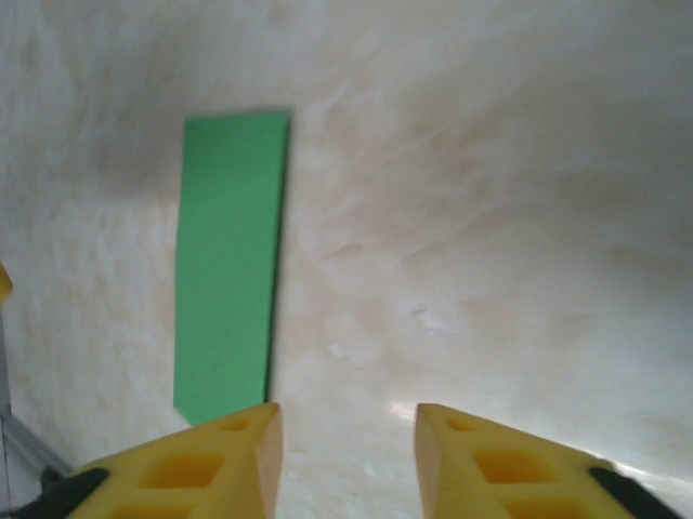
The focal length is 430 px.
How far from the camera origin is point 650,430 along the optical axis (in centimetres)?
12.1

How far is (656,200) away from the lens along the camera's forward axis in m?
0.115

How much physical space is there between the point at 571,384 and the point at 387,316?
7.1 cm

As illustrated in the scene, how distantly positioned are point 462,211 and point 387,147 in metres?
0.041

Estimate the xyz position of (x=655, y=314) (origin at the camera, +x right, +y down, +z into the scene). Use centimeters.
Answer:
(8.6, 1.4, 11.8)

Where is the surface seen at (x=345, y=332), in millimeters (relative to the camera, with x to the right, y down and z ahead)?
(0, 31, 191)

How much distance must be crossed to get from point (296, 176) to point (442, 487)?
15.8 cm

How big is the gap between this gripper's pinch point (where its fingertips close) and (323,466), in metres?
0.132

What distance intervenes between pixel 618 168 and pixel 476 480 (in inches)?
4.01

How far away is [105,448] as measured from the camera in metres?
0.390

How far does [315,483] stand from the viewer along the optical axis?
214mm

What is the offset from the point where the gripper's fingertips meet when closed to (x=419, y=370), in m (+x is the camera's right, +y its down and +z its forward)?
(0.028, 0.007, 0.075)

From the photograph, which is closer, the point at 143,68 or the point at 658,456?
the point at 658,456

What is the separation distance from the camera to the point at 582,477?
0.061 metres

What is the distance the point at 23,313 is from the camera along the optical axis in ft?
1.719

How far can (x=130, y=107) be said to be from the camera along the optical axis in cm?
29.9

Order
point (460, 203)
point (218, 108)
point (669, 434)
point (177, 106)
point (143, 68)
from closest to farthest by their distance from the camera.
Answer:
point (669, 434), point (460, 203), point (218, 108), point (177, 106), point (143, 68)

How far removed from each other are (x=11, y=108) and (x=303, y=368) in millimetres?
505

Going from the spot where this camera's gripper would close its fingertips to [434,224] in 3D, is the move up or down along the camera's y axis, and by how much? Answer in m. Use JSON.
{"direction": "up", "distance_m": 0.050}

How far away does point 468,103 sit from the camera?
146mm

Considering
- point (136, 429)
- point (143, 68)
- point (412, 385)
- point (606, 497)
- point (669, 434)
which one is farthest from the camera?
point (136, 429)

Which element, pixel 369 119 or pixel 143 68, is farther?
pixel 143 68

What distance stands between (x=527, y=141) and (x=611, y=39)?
3.4 cm

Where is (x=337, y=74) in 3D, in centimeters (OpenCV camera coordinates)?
(-0.4, -8.1, 18.0)

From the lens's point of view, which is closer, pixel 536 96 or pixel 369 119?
pixel 536 96

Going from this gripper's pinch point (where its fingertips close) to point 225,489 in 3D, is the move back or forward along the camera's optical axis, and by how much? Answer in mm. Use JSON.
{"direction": "back", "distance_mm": 34}

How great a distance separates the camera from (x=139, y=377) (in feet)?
1.086
